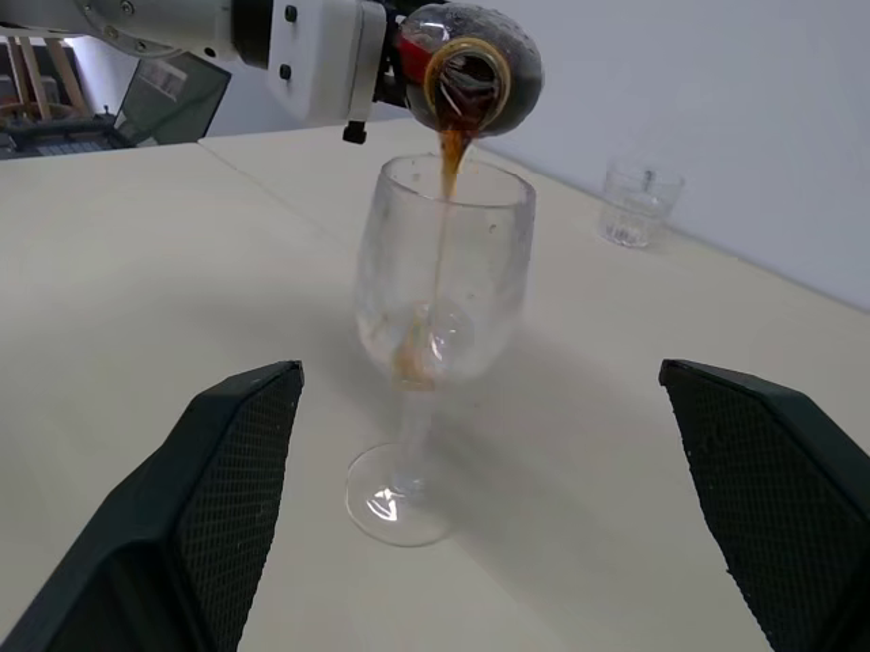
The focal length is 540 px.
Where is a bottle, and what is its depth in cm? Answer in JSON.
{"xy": [472, 71], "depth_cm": 19.1}
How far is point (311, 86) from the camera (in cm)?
18.5
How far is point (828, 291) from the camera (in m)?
0.57
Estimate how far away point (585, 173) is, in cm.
73.1
